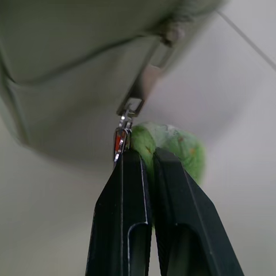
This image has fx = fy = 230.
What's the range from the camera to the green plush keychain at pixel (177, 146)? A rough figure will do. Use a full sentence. Measured from the camera, the green plush keychain at pixel (177, 146) is 10 centimetres away.
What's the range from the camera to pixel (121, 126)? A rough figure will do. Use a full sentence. Measured from the camera, pixel (121, 126) is 10 centimetres away.
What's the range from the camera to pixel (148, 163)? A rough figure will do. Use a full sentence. Measured from the camera, pixel (148, 163) is 8 centimetres away.
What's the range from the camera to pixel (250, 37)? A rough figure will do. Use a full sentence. Measured from the camera, pixel (250, 37) is 21 centimetres away.
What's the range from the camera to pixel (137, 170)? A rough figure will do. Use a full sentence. Measured from the camera, pixel (137, 170) is 7 centimetres away.
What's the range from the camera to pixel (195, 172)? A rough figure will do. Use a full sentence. Measured from the camera, pixel (195, 172) is 11 centimetres away.
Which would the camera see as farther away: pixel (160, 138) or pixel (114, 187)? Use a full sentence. Checking pixel (160, 138) against pixel (114, 187), the farther from the camera turns out to be pixel (160, 138).
